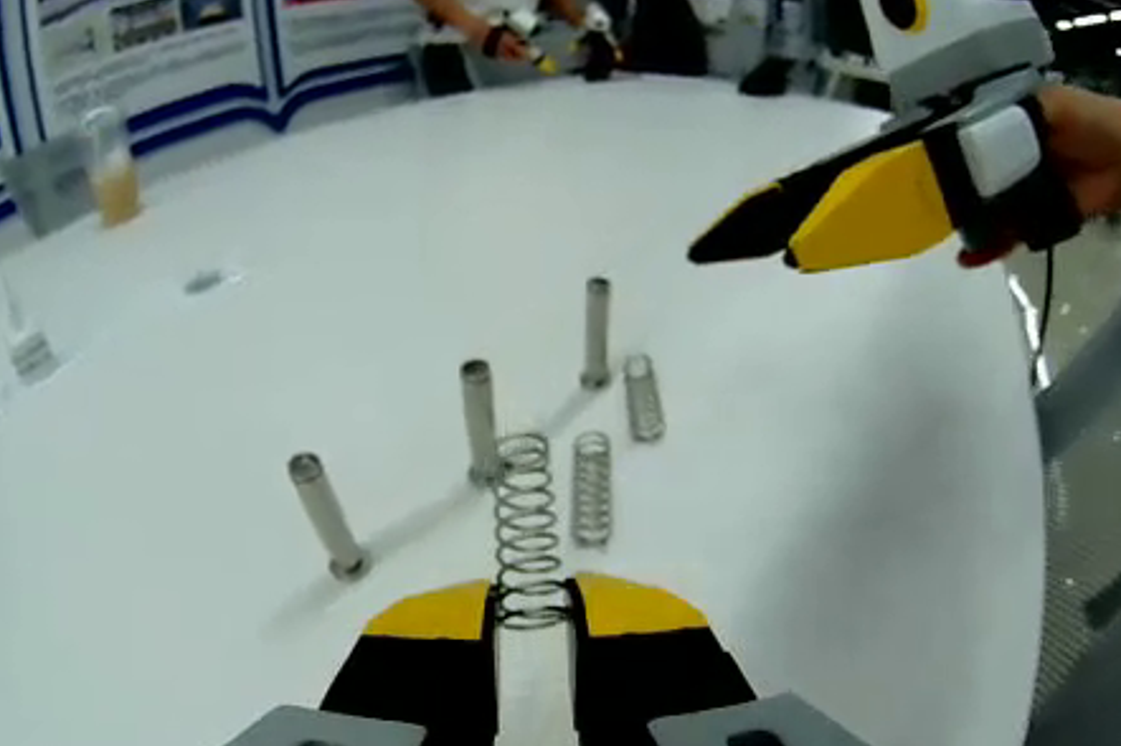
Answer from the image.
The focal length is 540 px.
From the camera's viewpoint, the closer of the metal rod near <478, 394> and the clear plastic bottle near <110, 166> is the metal rod.
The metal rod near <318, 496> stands 0.06 m high.
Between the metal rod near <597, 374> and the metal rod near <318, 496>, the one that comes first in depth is the metal rod near <318, 496>.
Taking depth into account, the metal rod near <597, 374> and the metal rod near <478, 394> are 0.09 m apart.
